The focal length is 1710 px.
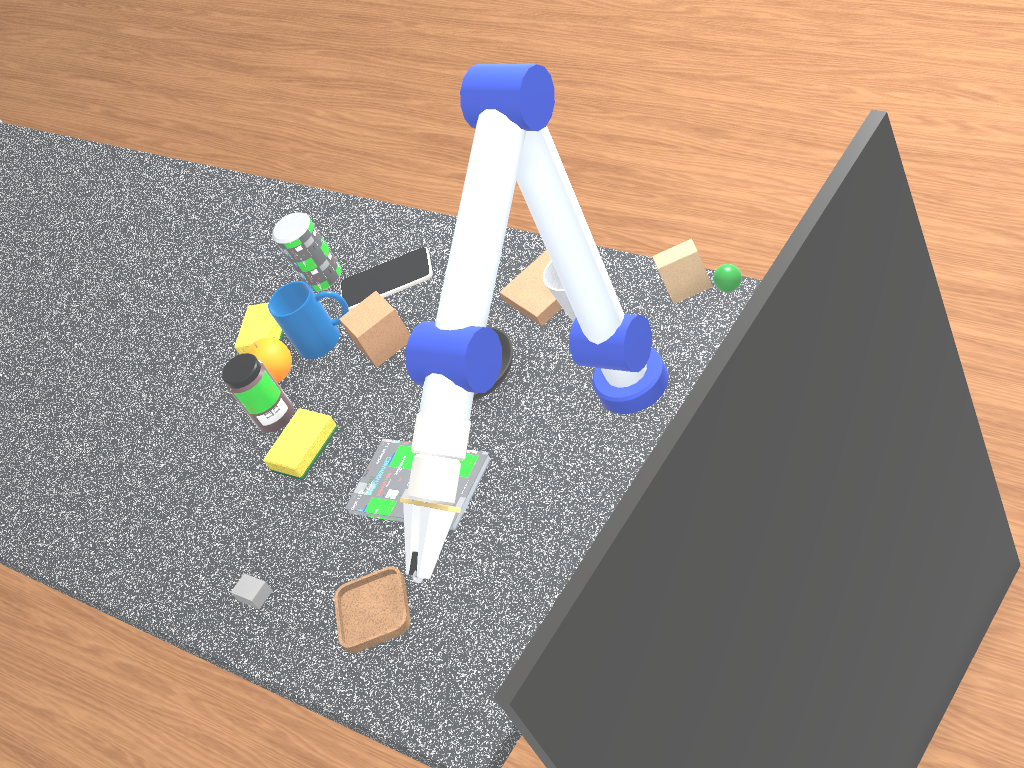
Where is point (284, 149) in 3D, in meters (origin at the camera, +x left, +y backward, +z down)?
(0.549, -4.128, -0.565)

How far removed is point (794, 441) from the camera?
6.526 ft

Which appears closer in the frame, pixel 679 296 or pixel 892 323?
pixel 892 323

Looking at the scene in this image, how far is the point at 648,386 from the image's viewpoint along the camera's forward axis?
229.9cm

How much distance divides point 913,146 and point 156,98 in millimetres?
2101

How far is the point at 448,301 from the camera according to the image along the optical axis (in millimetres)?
1972

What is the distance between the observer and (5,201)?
328.7 centimetres

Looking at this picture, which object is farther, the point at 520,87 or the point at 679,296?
the point at 679,296

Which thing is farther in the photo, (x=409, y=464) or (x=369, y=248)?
(x=369, y=248)

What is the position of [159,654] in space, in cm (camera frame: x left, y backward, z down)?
(66.2, -321.3, 50.8)

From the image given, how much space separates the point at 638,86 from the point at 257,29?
4.118ft

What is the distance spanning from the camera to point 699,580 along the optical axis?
6.194 feet

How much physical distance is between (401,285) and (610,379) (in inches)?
19.38

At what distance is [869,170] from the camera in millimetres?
1988

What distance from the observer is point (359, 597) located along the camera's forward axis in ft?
7.526

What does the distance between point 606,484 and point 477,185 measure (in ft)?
1.596

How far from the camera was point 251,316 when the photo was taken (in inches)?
106.72

